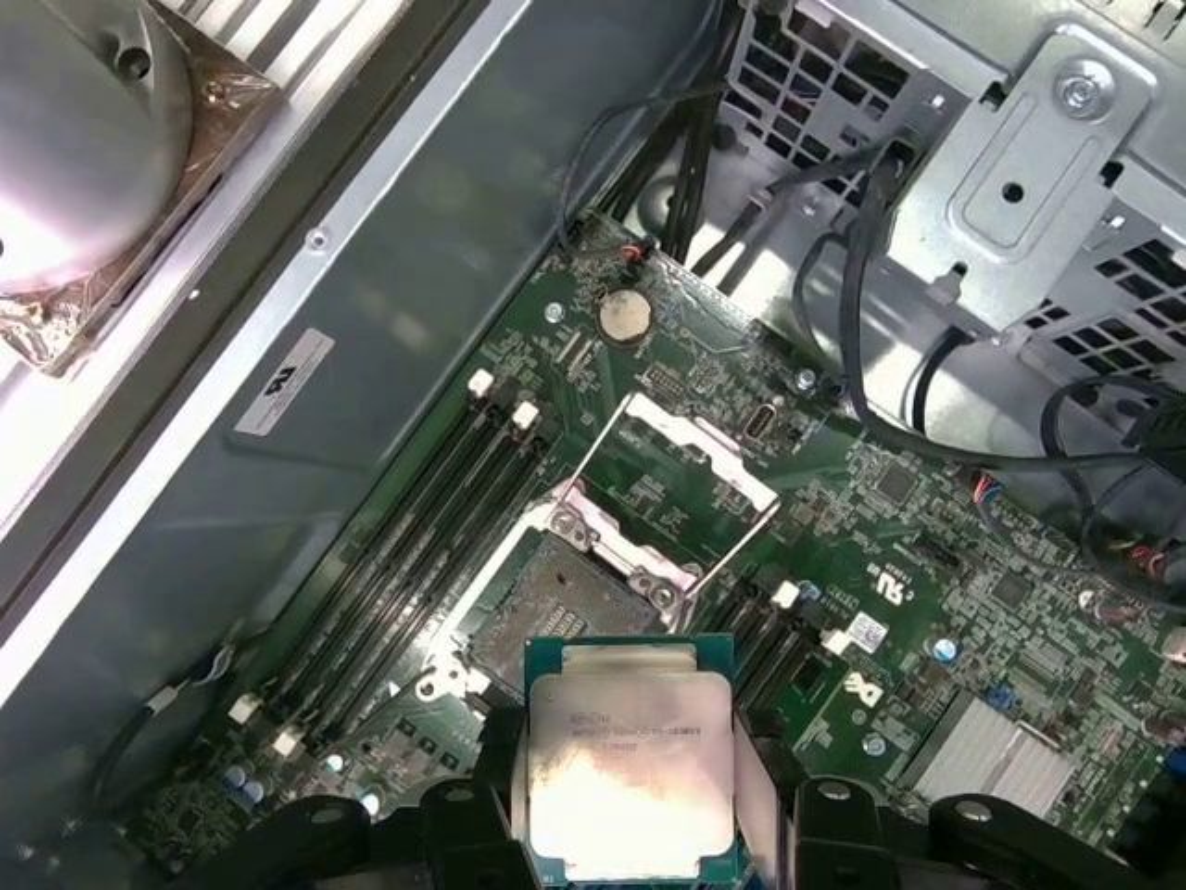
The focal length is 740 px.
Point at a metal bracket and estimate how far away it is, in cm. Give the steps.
Location: (1010, 195)
Edges: (946, 287), (1113, 48)
Span in pixels = sqrt((1113 - 946)^2 + (287 - 48)^2) = 292 px
Physical span: about 8.6 cm
Distance = focal length * physical span / span in pixels = 740 * 8.6 / 292 = 21.8 cm
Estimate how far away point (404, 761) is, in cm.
27.2
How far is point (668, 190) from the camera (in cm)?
30.7
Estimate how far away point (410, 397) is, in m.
0.267
